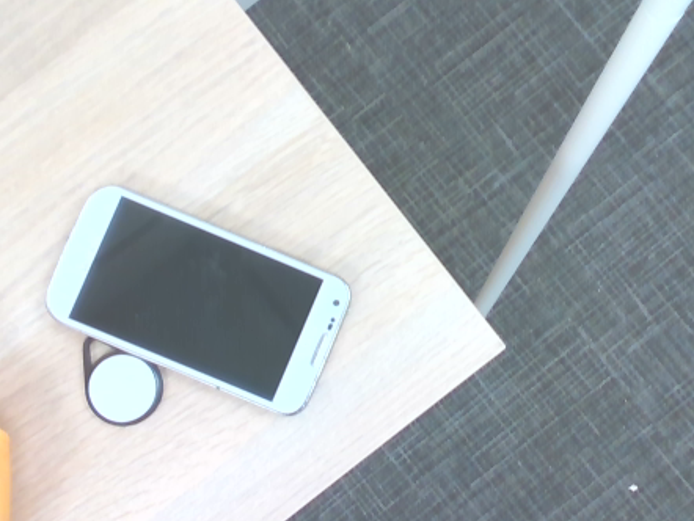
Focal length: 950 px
I want to know how far the small round white disc is from the camera. Spell it out. It may not be in the frame, in which case answer "None".
four hundred thirty-three millimetres
what is distance of the spot at [305, 204] to the camera
Spell it out.
four hundred forty millimetres
Roughly how far is the spot at [555, 80] from the spot at [581, 375] in the actual scene? Spell it out.
three hundred sixty-three millimetres
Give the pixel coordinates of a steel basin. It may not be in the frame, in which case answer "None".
None
Is the white phone @ [195, 295] farther from the camera than the spot at [617, 460], or is it the other way around? It may not be in the frame, in which case answer "None".
the spot at [617, 460]
